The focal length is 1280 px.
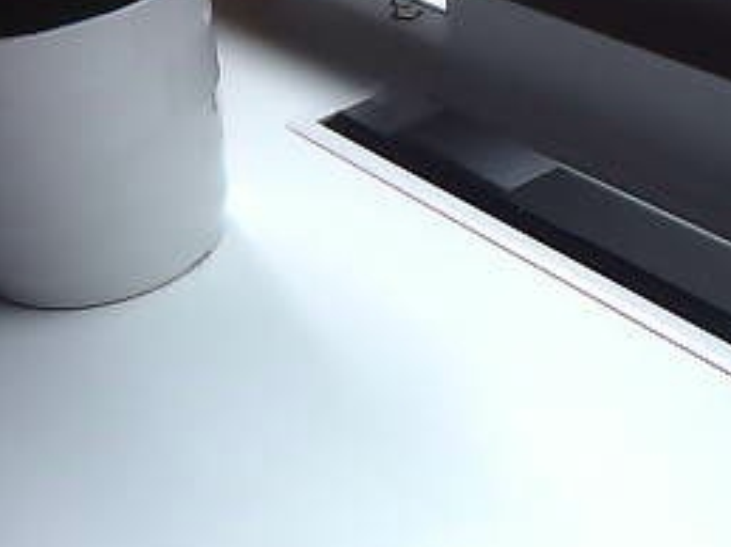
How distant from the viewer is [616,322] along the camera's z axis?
0.534m

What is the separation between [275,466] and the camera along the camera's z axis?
48.9cm

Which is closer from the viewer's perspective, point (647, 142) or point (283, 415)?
point (283, 415)

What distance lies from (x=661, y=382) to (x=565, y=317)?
0.206ft

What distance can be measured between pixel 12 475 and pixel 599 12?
0.390 m

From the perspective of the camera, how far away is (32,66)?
51.7 centimetres

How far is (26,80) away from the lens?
0.519 m

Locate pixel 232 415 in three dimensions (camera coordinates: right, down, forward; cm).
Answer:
(-5.2, 5.7, 51.9)

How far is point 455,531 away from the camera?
0.443 metres

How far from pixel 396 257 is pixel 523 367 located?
11.1cm

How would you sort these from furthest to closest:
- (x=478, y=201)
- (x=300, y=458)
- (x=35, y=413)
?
(x=478, y=201)
(x=35, y=413)
(x=300, y=458)

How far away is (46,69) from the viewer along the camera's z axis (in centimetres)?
51.9

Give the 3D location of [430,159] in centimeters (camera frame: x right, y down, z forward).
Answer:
(3.4, -6.0, 68.4)

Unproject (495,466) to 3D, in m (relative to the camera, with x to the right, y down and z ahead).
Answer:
(0.047, 0.071, 0.469)

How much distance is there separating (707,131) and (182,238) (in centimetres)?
25.2

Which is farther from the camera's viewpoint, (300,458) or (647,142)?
(647,142)

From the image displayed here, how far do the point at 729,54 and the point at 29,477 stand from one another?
0.379 m

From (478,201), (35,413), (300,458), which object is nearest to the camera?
(300,458)

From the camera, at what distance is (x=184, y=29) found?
1.841 ft

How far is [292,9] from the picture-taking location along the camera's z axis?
0.897 meters

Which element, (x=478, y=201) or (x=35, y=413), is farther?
(x=478, y=201)

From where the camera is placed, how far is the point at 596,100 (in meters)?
0.671

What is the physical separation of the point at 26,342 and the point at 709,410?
0.300 m
